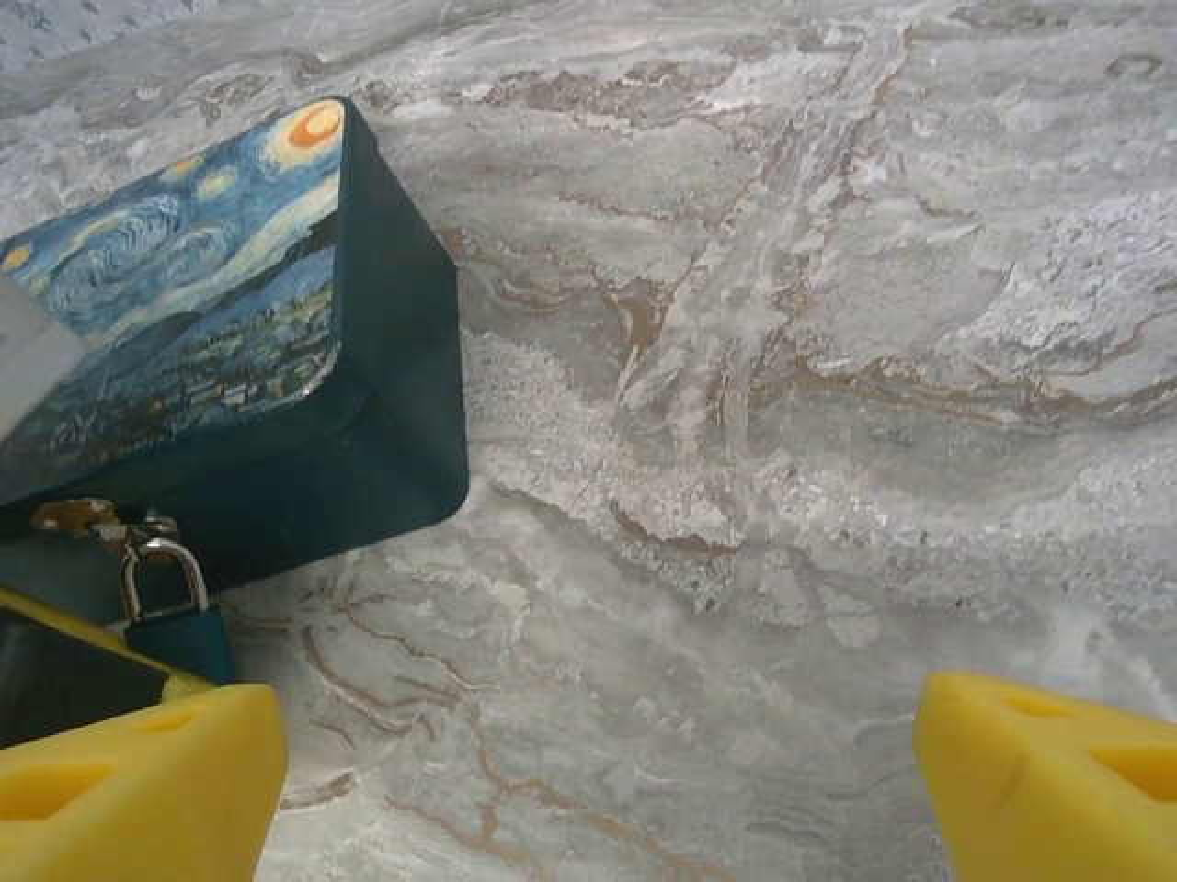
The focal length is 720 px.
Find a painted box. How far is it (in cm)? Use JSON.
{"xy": [260, 294], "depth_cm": 19.1}
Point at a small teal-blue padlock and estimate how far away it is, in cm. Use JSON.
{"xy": [181, 638], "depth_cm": 19.7}
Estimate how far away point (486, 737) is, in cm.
18.8
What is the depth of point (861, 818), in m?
0.153
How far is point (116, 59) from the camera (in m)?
0.545
